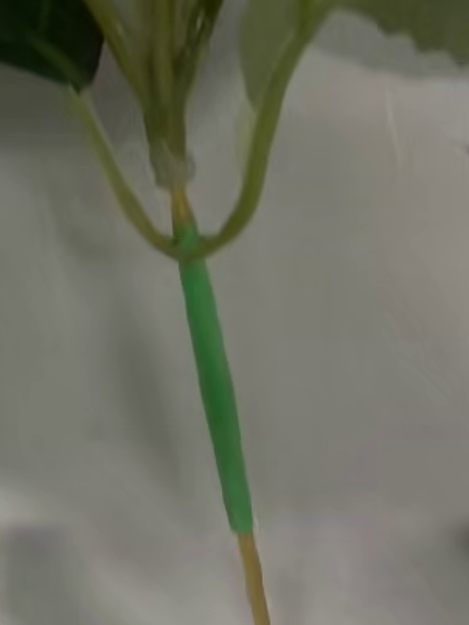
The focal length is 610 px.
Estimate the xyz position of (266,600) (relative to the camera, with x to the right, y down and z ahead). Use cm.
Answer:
(0.6, 5.1, 11.3)

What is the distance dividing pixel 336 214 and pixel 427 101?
0.070 ft

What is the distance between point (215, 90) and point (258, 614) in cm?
9.0

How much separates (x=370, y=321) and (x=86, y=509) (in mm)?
59

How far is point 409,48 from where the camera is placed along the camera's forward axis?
84mm

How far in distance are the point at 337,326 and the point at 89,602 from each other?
0.07m

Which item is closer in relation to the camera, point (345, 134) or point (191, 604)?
point (345, 134)

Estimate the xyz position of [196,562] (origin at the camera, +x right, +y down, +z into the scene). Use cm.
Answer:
(-0.7, 4.4, 11.3)

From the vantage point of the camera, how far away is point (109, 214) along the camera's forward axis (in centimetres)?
9.7

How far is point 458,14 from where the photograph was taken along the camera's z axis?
0.08 metres

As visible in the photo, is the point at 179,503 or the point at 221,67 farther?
the point at 179,503

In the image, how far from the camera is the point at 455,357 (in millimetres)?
94

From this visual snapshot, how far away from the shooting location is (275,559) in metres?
0.11

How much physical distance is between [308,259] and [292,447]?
33 millimetres

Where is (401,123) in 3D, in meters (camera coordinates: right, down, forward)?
(0.025, -0.028, 0.087)

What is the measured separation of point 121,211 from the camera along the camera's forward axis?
0.317 feet

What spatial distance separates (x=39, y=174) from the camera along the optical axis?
0.310 ft

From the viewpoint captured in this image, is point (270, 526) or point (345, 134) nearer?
point (345, 134)

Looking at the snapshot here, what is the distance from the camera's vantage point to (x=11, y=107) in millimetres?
94

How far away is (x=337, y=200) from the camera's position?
8.9 cm

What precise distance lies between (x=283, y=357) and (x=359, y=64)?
0.05 meters
